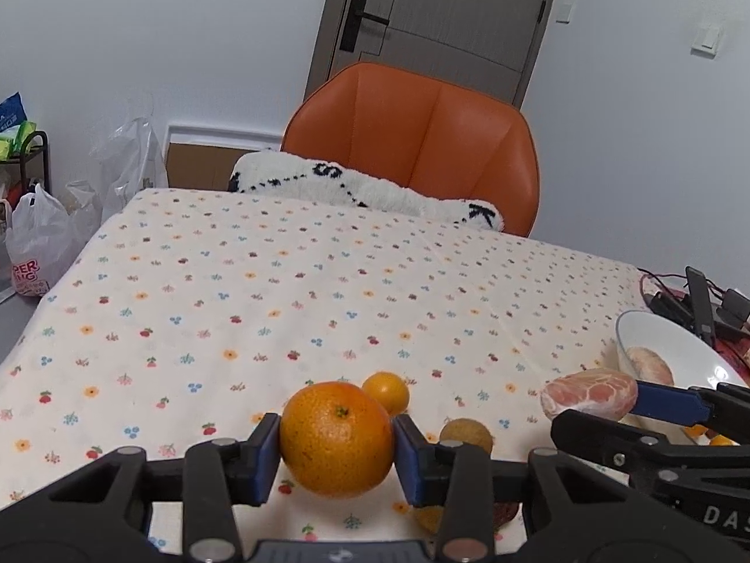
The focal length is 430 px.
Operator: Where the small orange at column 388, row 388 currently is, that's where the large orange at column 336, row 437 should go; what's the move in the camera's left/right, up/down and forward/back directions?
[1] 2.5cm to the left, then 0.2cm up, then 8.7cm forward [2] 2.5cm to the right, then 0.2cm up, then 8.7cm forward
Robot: 2
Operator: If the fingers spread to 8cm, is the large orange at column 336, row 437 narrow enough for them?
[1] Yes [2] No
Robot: 1
